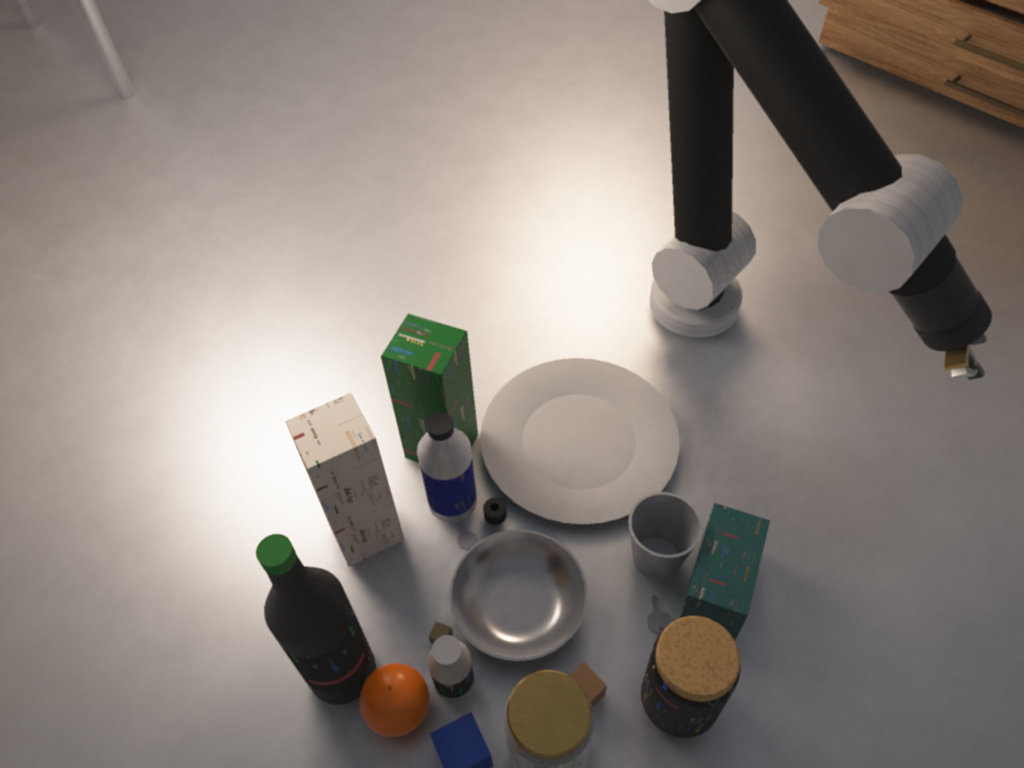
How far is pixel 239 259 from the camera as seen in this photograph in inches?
52.59

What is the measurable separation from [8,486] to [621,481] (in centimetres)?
79.5

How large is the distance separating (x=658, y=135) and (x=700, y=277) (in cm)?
48.3

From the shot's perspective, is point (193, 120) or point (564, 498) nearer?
point (564, 498)

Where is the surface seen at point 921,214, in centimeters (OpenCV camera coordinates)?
(39.8, -16.5, 81.7)

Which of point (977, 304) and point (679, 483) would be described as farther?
point (679, 483)

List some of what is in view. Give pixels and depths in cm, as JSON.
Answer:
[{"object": "bowl", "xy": [518, 595], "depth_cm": 98.0}]

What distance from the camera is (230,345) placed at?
4.029 feet

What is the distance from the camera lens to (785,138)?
34.52 inches

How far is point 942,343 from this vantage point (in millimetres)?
922

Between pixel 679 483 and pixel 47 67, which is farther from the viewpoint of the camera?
pixel 47 67

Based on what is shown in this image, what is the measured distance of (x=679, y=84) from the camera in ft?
3.173

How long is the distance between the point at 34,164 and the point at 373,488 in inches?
40.93

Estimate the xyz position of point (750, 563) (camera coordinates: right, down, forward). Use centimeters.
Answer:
(26.1, 19.6, 91.8)

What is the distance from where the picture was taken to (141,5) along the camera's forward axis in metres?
1.818

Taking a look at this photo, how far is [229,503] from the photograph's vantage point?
106.9 centimetres

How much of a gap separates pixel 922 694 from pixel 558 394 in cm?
55.4

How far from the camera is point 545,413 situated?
3.724ft
